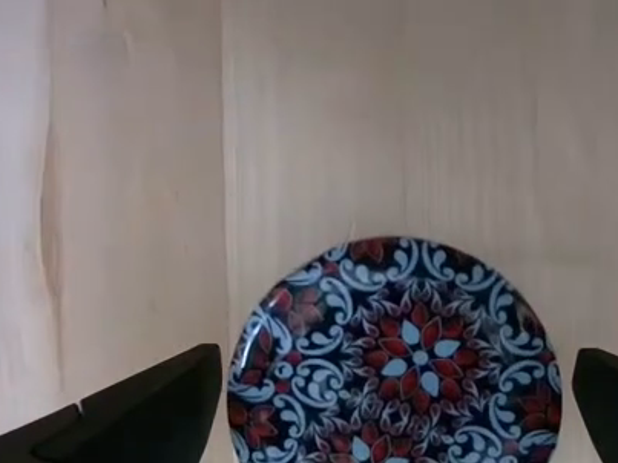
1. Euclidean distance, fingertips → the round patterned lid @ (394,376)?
2.1 cm.
